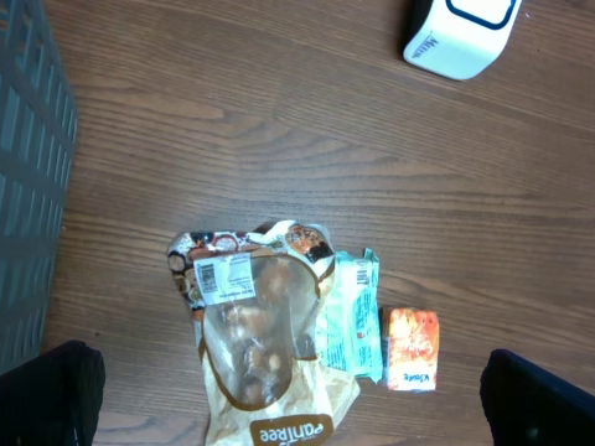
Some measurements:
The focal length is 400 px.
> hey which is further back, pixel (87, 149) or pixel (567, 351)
pixel (567, 351)
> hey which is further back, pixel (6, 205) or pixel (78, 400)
pixel (6, 205)
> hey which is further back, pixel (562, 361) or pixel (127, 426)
pixel (562, 361)
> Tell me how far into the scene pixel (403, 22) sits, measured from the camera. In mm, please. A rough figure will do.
442
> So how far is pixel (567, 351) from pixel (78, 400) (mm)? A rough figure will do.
537
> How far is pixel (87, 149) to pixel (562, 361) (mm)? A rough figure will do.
551
